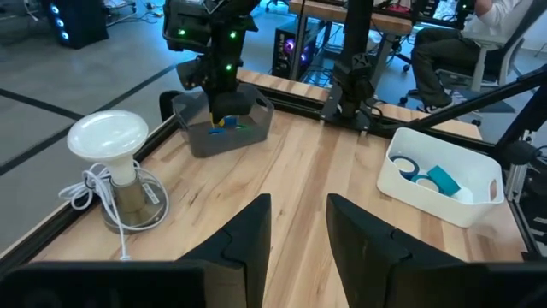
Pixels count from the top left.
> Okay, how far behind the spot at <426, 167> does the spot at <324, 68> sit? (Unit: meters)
2.074
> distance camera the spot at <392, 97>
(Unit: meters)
2.624
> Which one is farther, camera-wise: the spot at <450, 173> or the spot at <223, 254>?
spot at <450, 173>
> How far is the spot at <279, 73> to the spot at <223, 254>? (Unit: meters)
2.661
